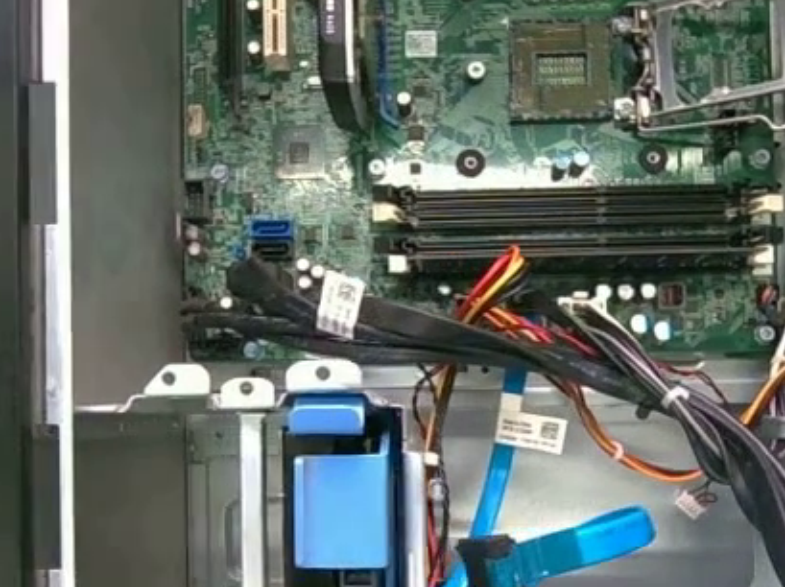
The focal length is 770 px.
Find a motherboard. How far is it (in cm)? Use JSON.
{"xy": [417, 104], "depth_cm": 31.8}
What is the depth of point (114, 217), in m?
0.240
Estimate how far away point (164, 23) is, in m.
0.299
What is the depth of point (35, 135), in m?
0.167
